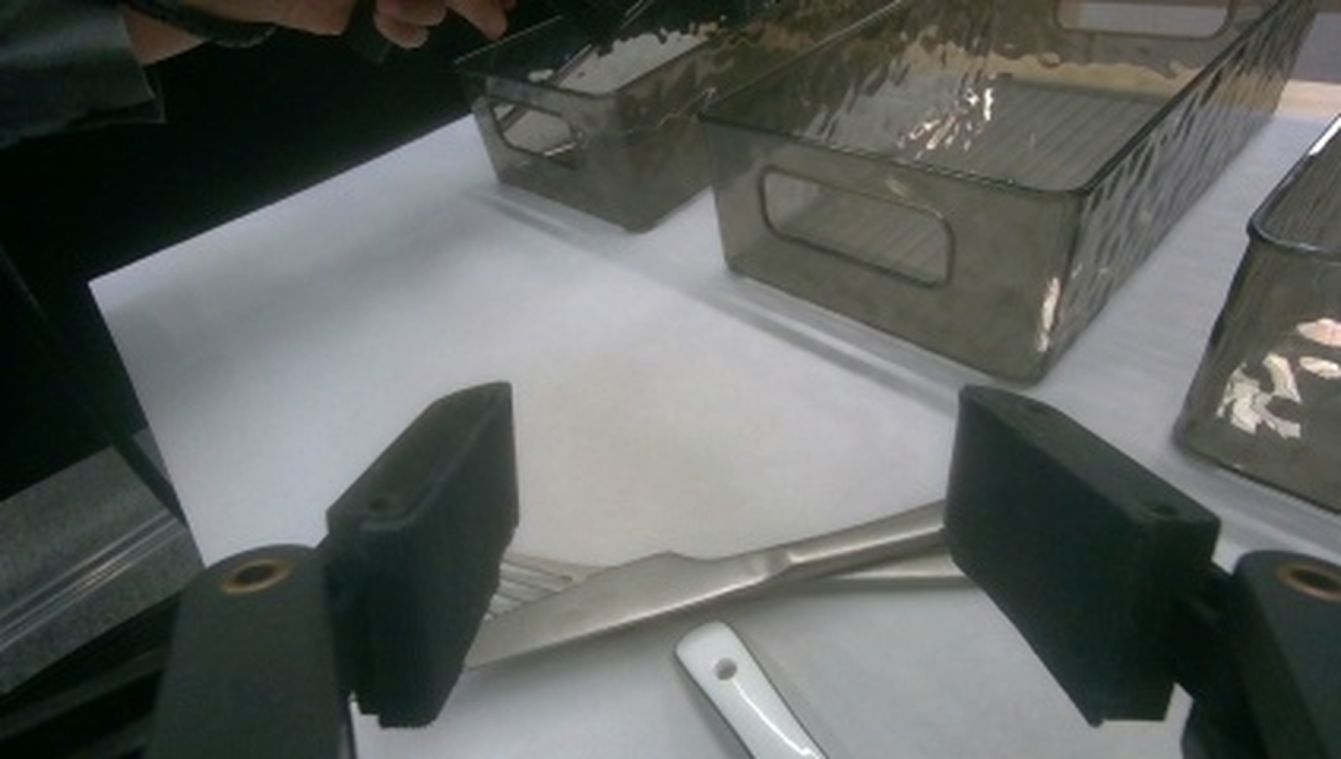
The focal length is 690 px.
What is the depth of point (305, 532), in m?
0.256
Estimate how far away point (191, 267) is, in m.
0.453
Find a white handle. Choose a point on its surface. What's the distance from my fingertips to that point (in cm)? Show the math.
Where the fingertips would meet: pixel (723, 420), depth ≈ 11.2 cm
White handle: pixel (719, 662), depth ≈ 18.0 cm
Ahead = object depth − fingertip depth = 18.0 − 11.2 = 6.8 cm
Right of the fingertips ≈ 0.4 cm
Down from the fingertips ≈ 6.8 cm
Total distance = √(ahead² + right² + down²) = √(6.8² + 0.4² + 6.8²) = 9.6 cm
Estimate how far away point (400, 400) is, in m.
0.306
